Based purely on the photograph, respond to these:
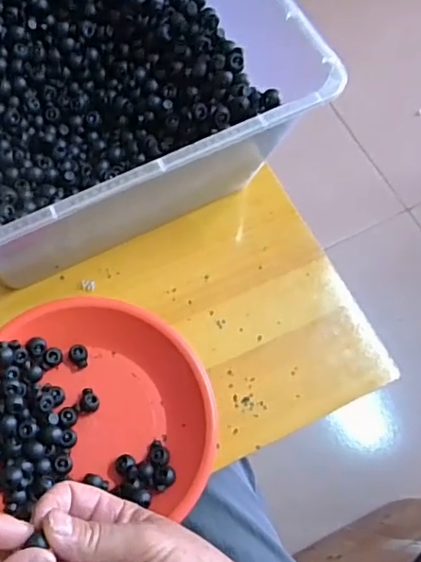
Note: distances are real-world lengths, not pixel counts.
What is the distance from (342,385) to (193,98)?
0.878 ft

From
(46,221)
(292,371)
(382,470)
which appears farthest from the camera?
(382,470)

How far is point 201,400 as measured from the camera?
43.1 centimetres

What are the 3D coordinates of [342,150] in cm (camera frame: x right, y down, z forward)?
(23.2, -23.4, 109.7)

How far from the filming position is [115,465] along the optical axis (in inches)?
16.33

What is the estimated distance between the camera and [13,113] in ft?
1.578

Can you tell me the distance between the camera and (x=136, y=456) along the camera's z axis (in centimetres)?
42.8

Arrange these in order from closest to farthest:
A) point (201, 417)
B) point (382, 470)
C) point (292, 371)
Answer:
point (201, 417), point (292, 371), point (382, 470)

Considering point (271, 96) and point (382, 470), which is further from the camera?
point (382, 470)

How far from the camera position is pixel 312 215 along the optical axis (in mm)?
1128

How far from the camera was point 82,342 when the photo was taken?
0.455m

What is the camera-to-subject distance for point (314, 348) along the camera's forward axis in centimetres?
48.7

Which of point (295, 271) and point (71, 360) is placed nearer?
point (71, 360)

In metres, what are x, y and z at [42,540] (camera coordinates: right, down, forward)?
(-0.093, 0.144, 0.288)

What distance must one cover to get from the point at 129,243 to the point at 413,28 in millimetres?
898

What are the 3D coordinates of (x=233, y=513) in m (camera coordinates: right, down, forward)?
(0.018, 0.198, 0.471)

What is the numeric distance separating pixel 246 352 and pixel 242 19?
0.881 feet

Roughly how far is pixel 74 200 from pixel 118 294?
5.60 inches

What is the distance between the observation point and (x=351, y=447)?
1.023 metres

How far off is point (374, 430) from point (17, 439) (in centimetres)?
76.6

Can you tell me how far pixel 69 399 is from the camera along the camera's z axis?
434mm

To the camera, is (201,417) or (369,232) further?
(369,232)

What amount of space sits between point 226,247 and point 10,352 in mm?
209
